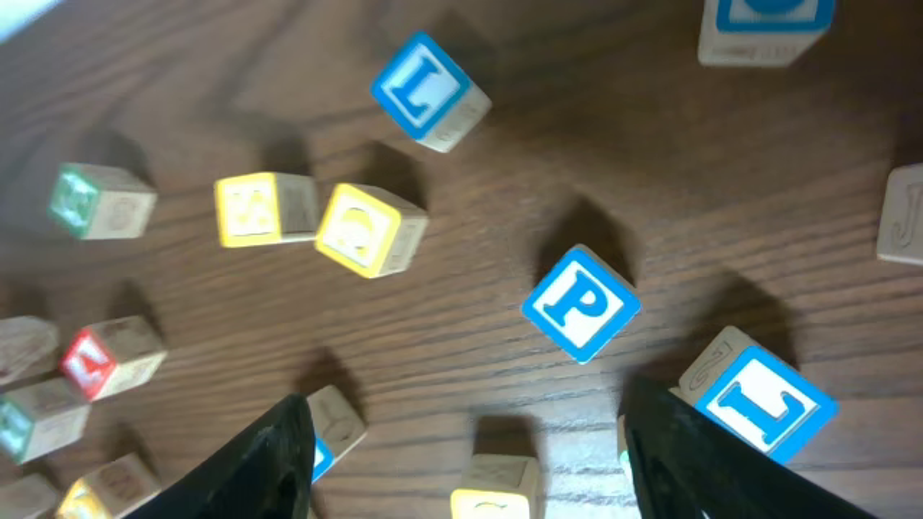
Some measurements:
- Hand frame: the yellow cube at [267, 201]'s up/down offset from the tool axis, in mm? Use a full sentence.
- Measured in the wrist cam image, the yellow cube at [267, 201]'s vertical distance from the end effector's aim line is 11mm up.
- Please report the left/right offset of the yellow cube at [267, 201] from the gripper. Answer in mm. Use a full sentence.
- The side offset from the fingertips to the yellow cube at [267, 201] works out to 81mm to the left.
- How deep is the yellow cube at [267, 201] relative to the fingertips, in the gripper's pointing direction, in mm? Use a full sentence.
- The yellow cube at [267, 201] lies ahead of the gripper tips, along the gripper axis, by 117mm.
